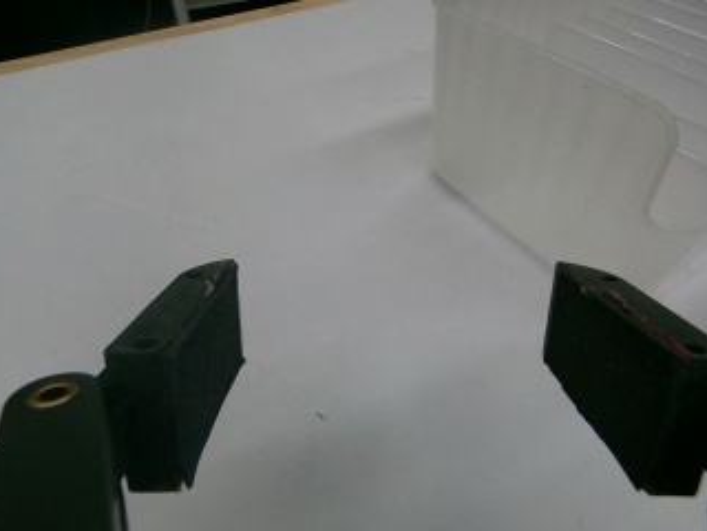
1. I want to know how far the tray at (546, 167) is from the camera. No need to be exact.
about 8 in
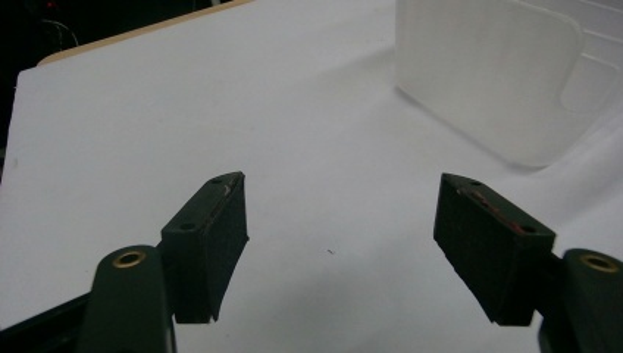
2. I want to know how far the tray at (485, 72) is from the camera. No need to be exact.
about 7 in
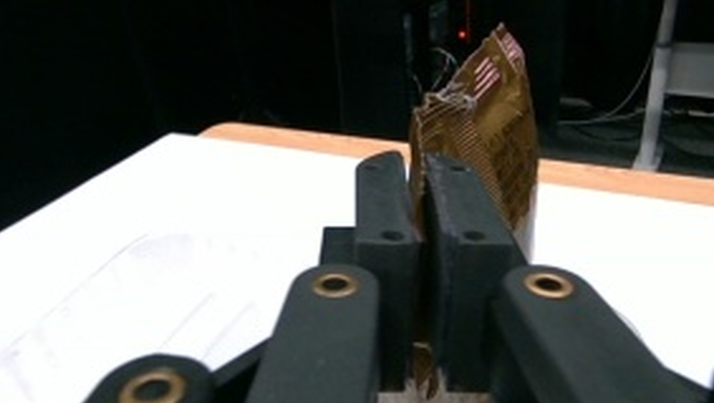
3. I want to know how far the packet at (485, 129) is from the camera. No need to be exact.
about 5 in
